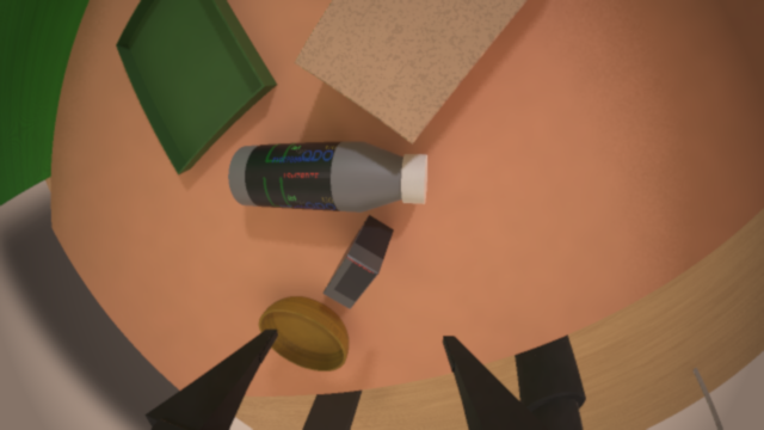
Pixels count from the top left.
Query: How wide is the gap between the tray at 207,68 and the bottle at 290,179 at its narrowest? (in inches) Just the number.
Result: 1
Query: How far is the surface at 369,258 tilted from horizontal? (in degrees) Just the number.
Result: 90
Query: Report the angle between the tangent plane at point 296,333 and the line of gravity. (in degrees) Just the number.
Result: 90
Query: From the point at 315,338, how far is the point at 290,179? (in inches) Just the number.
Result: 8
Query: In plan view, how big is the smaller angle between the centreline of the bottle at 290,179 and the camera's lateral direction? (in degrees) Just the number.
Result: 2
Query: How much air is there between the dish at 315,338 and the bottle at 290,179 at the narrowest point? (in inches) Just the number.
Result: 4
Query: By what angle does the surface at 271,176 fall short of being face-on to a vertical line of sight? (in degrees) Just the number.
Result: 19
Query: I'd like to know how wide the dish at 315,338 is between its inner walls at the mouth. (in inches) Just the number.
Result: 4
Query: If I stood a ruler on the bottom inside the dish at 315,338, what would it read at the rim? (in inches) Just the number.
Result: 1
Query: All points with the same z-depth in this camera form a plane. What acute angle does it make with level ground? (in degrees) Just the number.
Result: 29
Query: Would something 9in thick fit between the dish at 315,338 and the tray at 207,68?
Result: no
